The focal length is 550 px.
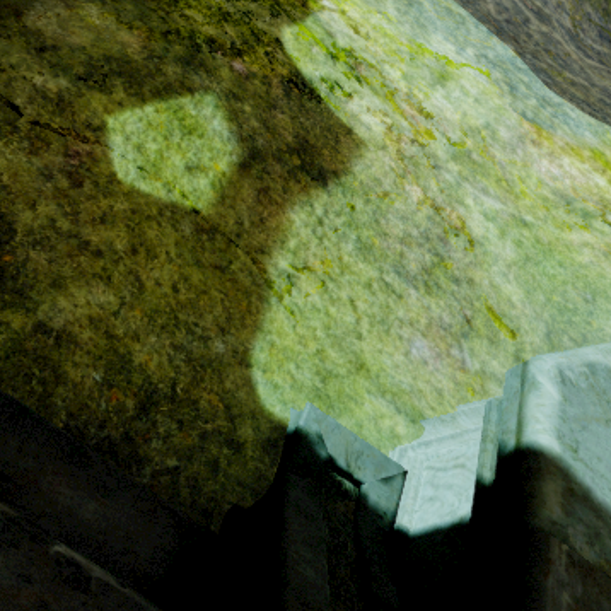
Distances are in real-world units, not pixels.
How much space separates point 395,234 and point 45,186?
2.10 m

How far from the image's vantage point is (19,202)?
6.30 ft

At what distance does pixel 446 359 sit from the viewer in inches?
121

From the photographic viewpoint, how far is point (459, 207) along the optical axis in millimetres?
4082

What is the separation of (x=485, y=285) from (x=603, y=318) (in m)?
1.03

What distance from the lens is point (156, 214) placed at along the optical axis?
2355 millimetres

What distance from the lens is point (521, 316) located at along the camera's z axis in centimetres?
371

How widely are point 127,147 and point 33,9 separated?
820 mm

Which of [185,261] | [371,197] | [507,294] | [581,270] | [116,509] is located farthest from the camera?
[581,270]

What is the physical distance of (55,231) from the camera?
1.98m

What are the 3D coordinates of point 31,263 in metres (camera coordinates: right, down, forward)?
(-0.99, -0.15, 1.86)

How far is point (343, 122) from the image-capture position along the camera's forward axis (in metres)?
3.84

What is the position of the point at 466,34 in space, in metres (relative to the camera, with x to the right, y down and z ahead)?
(1.91, -3.29, 6.75)

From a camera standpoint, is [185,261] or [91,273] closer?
[91,273]

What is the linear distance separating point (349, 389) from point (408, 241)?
4.27 ft

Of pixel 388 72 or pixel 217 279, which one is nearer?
pixel 217 279

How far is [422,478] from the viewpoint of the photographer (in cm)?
222

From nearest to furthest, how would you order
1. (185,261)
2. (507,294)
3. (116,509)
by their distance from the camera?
1. (116,509)
2. (185,261)
3. (507,294)

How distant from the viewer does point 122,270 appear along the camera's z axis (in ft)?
6.95

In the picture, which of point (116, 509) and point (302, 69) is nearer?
point (116, 509)

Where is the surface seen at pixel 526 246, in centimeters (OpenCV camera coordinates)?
(161, -45, 426)

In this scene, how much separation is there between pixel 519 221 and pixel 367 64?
1.80 metres

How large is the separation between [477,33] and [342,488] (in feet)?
22.1
